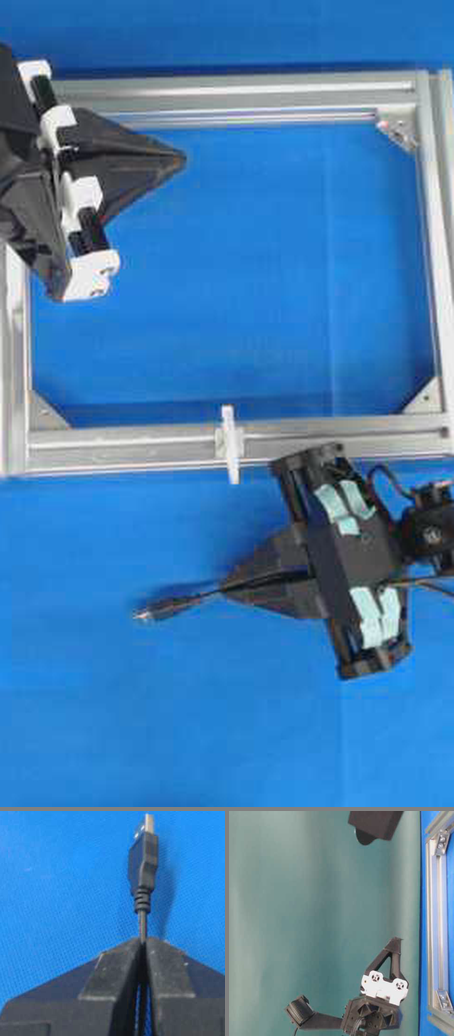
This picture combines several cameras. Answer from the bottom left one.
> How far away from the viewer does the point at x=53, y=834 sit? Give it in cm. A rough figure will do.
20 centimeters
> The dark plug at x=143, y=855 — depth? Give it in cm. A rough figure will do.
16 centimeters
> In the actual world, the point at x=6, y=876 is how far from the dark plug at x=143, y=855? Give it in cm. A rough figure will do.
7 centimeters
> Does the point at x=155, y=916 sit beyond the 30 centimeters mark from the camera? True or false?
False
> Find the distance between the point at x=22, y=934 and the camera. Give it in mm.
180 millimeters
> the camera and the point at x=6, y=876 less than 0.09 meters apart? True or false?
False
